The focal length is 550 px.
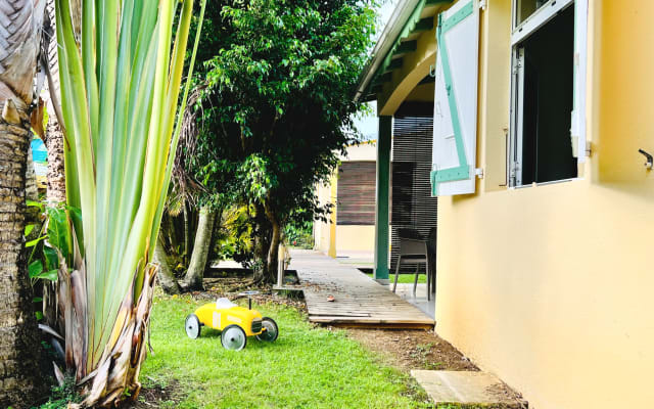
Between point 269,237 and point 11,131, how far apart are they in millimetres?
5287

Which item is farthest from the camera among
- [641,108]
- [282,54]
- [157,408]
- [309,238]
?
[309,238]

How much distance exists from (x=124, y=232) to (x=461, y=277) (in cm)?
278

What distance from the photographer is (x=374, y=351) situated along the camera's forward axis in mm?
4340

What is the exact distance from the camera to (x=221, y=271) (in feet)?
29.0

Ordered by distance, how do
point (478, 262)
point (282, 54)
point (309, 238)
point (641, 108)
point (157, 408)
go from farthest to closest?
point (309, 238) > point (282, 54) > point (478, 262) > point (157, 408) > point (641, 108)

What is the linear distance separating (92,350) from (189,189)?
4.37 meters

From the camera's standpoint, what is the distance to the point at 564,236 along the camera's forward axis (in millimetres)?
2818

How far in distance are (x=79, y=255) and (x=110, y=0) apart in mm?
1204

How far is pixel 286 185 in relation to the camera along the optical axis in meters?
7.04

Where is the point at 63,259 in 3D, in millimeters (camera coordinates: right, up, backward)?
(-1223, -254, -2547)

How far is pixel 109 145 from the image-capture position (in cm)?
260

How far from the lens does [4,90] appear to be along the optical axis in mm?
2277

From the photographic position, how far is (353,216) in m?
14.3

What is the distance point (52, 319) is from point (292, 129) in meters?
4.72

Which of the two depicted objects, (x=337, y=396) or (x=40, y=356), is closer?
(x=40, y=356)

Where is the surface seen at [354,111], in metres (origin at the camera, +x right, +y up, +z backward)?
(0.37, 1.25, -7.43)

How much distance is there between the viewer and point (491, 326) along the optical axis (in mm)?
3766

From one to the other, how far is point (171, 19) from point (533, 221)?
2240 millimetres

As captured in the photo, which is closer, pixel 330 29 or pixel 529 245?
pixel 529 245

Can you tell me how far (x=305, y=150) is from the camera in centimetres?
711

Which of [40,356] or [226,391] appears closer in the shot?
[40,356]

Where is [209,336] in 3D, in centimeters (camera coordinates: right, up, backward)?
(-100, -113, -467)
